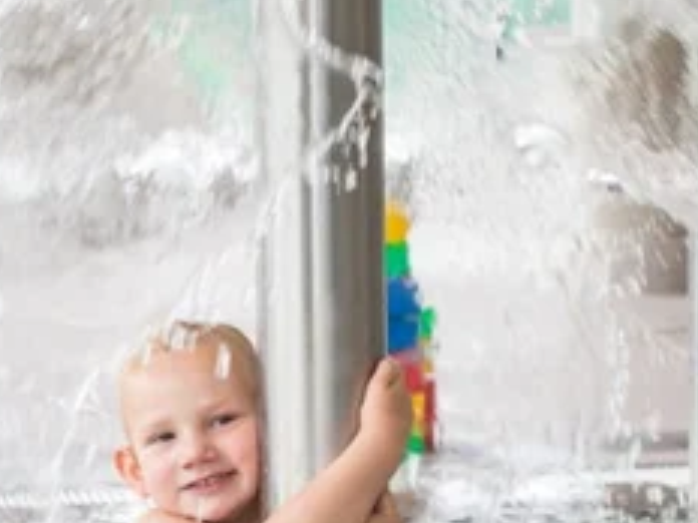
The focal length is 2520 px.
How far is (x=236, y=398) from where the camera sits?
7.24 feet

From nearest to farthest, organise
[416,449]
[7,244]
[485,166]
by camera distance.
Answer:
[485,166] < [7,244] < [416,449]

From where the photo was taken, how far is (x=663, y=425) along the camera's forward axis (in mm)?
6520

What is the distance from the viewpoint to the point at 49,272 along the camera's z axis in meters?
5.66

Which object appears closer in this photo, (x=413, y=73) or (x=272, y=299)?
(x=272, y=299)

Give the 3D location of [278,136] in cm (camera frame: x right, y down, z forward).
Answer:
(-5, -9, 185)

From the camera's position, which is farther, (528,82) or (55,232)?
(55,232)

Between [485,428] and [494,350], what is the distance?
121cm

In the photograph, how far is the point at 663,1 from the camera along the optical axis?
242cm

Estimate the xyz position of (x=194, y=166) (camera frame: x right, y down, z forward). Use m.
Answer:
(-0.20, -0.12, 3.20)

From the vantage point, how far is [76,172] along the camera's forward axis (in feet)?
21.6

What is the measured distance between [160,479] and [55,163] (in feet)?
15.8

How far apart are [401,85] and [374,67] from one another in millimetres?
856

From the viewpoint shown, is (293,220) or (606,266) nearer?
(293,220)

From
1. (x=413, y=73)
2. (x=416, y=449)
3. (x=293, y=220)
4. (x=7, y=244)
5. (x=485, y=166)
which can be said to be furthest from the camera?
(x=416, y=449)

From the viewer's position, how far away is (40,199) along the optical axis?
16.8 feet

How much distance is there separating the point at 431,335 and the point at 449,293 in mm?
454

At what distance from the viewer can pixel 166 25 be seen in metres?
2.68

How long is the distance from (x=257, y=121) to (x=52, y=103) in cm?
272

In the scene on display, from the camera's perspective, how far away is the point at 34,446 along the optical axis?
231 inches

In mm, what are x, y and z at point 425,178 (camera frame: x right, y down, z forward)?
(111, -120, 3649)

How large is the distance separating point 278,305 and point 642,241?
8.46m

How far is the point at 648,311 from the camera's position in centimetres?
961
